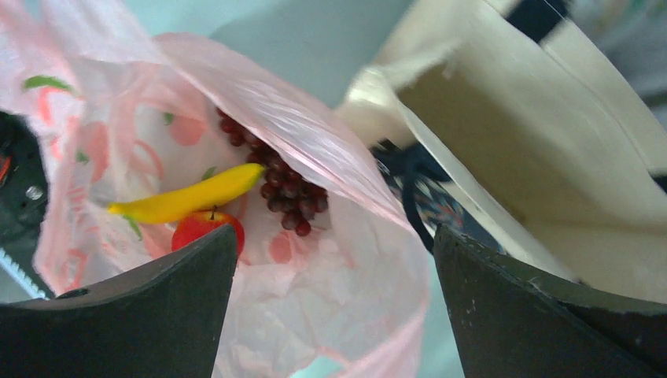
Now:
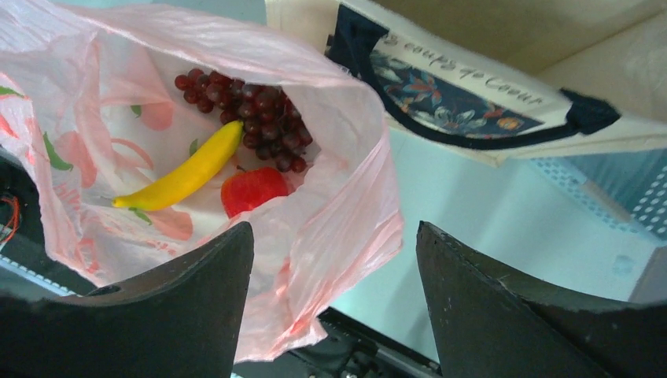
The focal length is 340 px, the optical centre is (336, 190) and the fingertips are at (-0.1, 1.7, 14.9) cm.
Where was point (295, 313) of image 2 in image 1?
out of view
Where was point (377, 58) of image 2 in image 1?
[421, 176]
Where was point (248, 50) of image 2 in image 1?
[316, 148]
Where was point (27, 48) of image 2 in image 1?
[106, 59]
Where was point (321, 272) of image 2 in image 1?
out of view
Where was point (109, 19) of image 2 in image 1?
[192, 69]
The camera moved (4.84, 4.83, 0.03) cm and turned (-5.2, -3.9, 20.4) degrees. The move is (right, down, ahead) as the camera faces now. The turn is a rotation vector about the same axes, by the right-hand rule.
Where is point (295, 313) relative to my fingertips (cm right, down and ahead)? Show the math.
Same point in image 1: out of view, so can't triangulate
Depth by eye ≈ 19.1 cm
Right of the camera = (x − centre x) × depth / focal length = (295 − 336) × 19.1 / 340 = -2.3 cm
Down from the camera = (y − centre y) × depth / focal length = (313 − 190) × 19.1 / 340 = 6.9 cm
Offset = (right, down, depth) − fingertips = (-2.3, 6.9, 19.1) − (-0.1, 1.7, 14.9) = (-2.2, 5.2, 4.2) cm
Would closing now pinch that exact spot? no
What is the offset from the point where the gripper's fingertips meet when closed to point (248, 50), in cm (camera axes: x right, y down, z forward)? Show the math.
Same point in image 1: (316, 148)
Lens distortion: small
With the camera's turn undone = (316, 148) rotated by (5.2, 3.9, -20.4) degrees = (320, 123)
Parallax in y = 123 − 50 = 73 px
Pixels from centre = 123 − 190 = -67 px
Depth = (focal length × move down − pixels from centre × move ahead) / parallax = (340 × 4.83 − (-67) × 0.03) / 73 = (1642.2 − (-2.01)) / 73 = 1644.21 / 73 = 22.5 cm
Right of the camera = (x − centre x) × depth / focal length = (248 − 336) × 22.5 / 340 = -5.8 cm
Down from the camera = (y − centre y) × depth / focal length = (50 − 190) × 22.5 / 340 = -9.3 cm
Offset = (right, down, depth) − fingertips = (-5.8, -9.3, 22.5) − (-0.1, 1.7, 14.9) = (-5.7, -11.0, 7.6) cm
Would closing now pinch that exact spot? no
